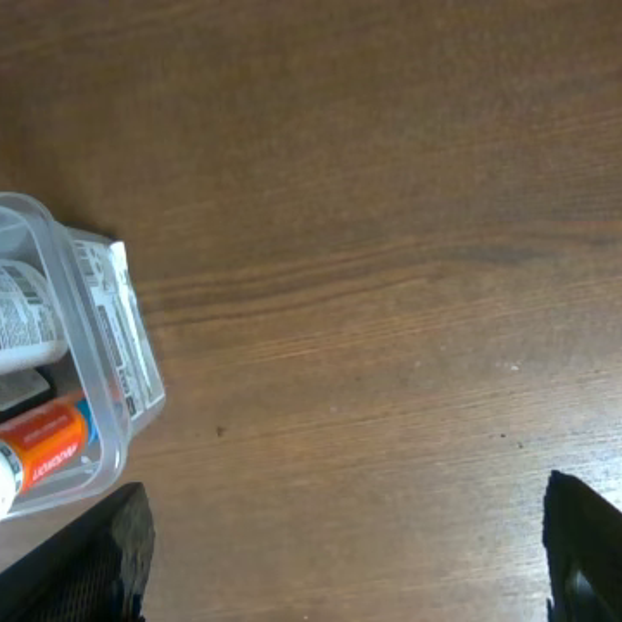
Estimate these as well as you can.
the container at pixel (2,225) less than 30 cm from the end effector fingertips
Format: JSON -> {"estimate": true}
